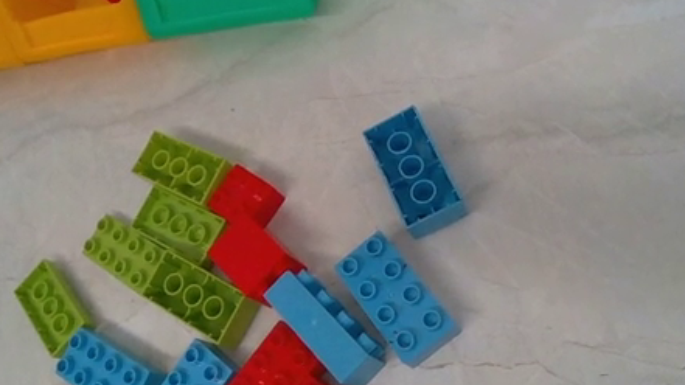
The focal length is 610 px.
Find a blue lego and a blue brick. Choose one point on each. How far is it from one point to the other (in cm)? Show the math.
Blue lego: pixel (426, 194), depth ≈ 31.9 cm
Blue brick: pixel (387, 287), depth ≈ 30.6 cm
Gap in the image plane ≈ 5.2 cm
Depth gap = 31.9 - 30.6 = 1.3 cm
Distance = √(gap in the image plane² + depth gap²) = √(5.2² + 1.3²) = 5.4 cm
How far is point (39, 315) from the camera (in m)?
0.403
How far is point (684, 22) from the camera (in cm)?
30.9
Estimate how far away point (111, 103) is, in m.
0.454
